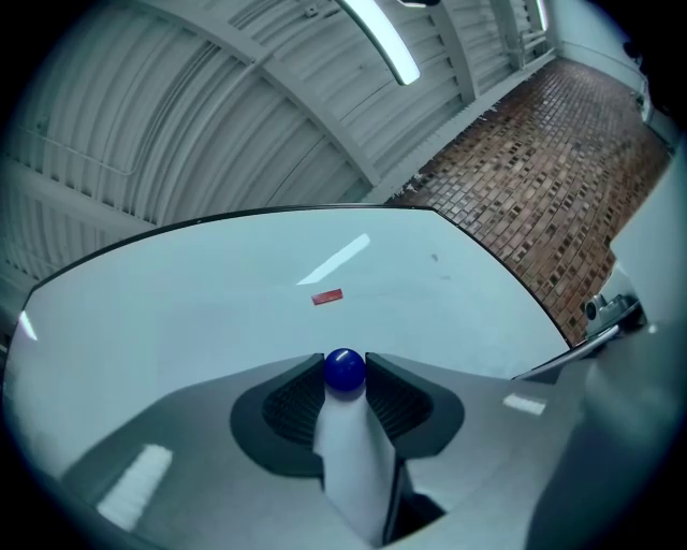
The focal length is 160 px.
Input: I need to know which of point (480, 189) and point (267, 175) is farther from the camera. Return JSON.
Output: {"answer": "point (267, 175)"}
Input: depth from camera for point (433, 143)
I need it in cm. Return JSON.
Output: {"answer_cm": 118.0}
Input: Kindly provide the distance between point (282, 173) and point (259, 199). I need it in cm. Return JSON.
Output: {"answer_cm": 30.3}
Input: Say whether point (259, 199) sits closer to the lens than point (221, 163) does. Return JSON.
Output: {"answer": false}
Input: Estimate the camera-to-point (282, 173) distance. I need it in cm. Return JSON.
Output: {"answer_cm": 119.0}
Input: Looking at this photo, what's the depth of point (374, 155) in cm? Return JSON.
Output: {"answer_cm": 134.6}
